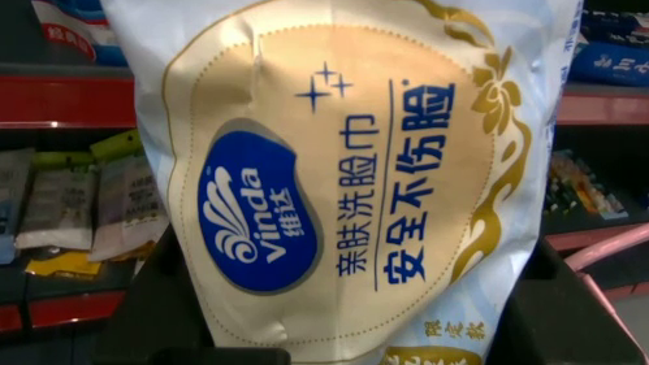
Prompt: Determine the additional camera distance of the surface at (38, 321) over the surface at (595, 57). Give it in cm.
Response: 8.3 cm

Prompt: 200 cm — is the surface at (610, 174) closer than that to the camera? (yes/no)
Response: yes

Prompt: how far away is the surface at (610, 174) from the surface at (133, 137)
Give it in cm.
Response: 109.0 cm

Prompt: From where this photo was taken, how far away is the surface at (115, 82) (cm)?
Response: 32.2 cm

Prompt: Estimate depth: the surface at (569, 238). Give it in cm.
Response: 94.1 cm

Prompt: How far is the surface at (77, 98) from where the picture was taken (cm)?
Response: 31.8 cm

